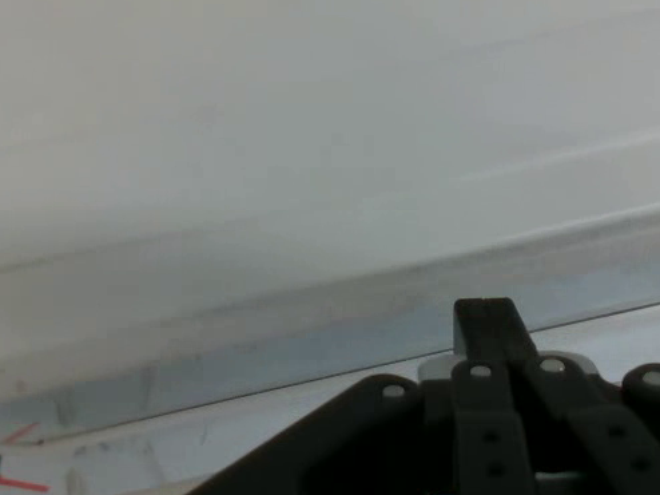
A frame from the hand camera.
What's the range from the camera to pixel (x=426, y=122), in cm?
21.6
What's the range from the camera to pixel (x=348, y=400), in cm?
13.9
Where along the depth axis is pixel (x=489, y=339), counting from the camera, in cm?
16.5
How much distance separates the camera from pixel (x=128, y=256), in cm?
21.4
For the log: distance between pixel (x=274, y=265) and pixel (x=277, y=253), in cm?
0.3
Give me the range from the camera to pixel (x=277, y=253). Report lengths in cm.
21.5
Work out how far pixel (x=174, y=151) is from the camera's viewpoint. Report lengths in cm.
21.6
